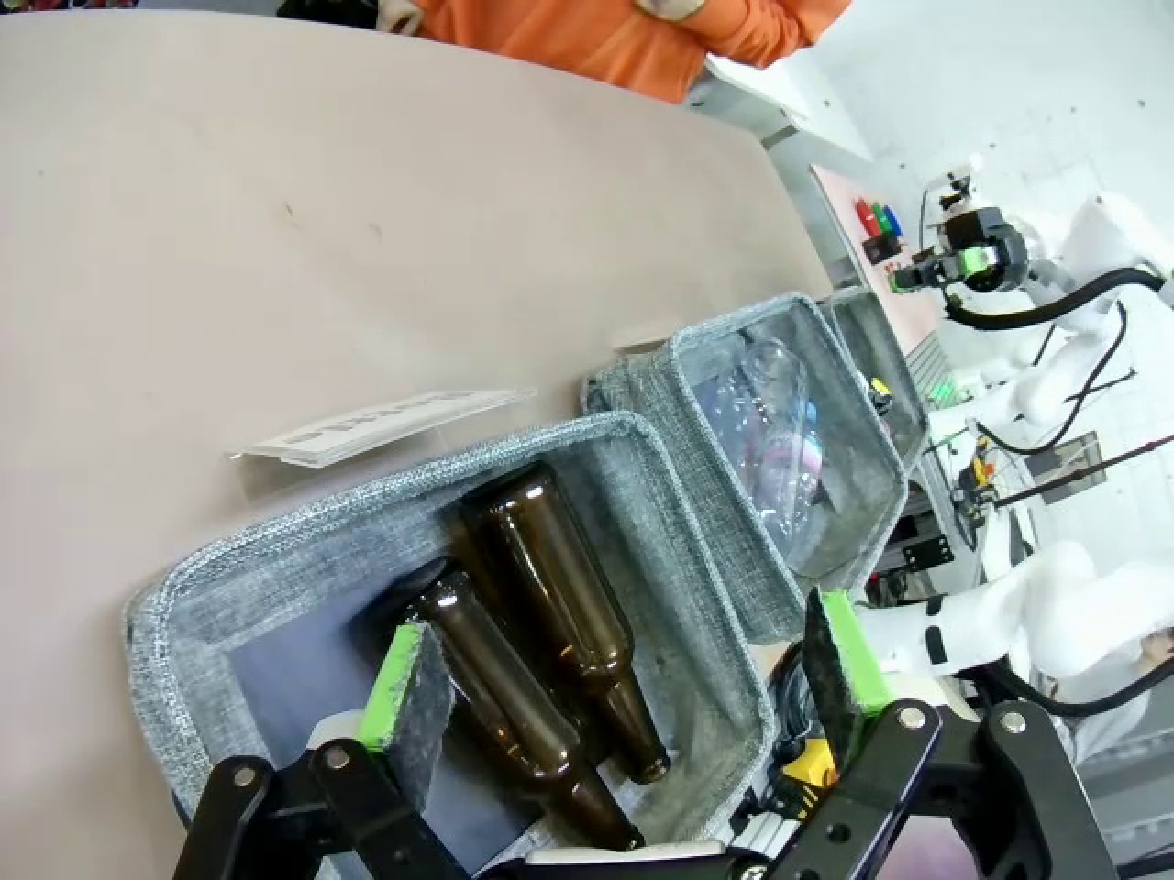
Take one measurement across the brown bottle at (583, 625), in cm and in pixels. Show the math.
Physical span ≈ 4.4 cm
Endpoints: (546, 644), (620, 607)
Span in pixels = √((620 − 546)² + (644 − 607)²) = 83 px
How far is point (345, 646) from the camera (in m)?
0.281
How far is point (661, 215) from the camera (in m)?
0.642
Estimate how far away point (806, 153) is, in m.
2.069
